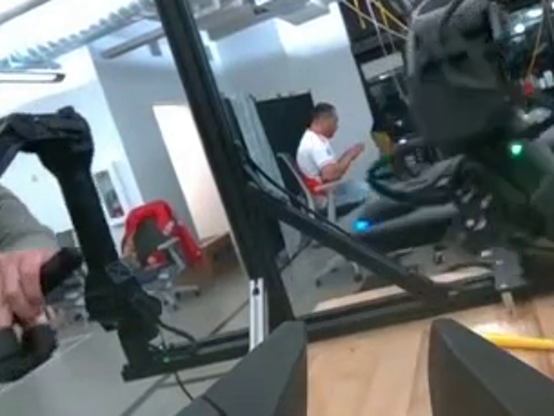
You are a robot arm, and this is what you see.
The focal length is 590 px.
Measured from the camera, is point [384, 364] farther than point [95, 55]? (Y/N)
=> N.
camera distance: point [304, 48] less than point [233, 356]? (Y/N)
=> N.
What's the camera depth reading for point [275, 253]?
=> 813mm.
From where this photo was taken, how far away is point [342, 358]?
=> 716mm.
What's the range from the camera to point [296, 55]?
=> 4870mm.
